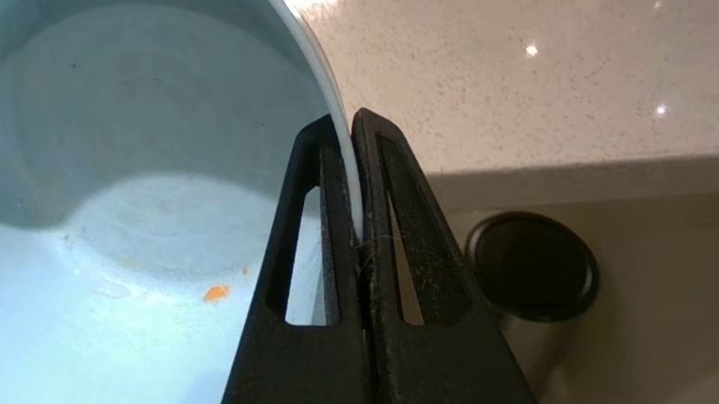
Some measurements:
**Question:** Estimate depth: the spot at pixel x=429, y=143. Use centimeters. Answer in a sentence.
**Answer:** It's about 38.1 cm away.

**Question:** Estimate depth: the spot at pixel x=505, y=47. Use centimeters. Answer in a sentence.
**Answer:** It's about 45.1 cm away.

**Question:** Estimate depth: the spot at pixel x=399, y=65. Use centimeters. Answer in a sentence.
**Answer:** It's about 42.9 cm away.

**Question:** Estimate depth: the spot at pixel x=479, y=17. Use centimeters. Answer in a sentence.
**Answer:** It's about 47.2 cm away.

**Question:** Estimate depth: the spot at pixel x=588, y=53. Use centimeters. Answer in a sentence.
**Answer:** It's about 45.1 cm away.

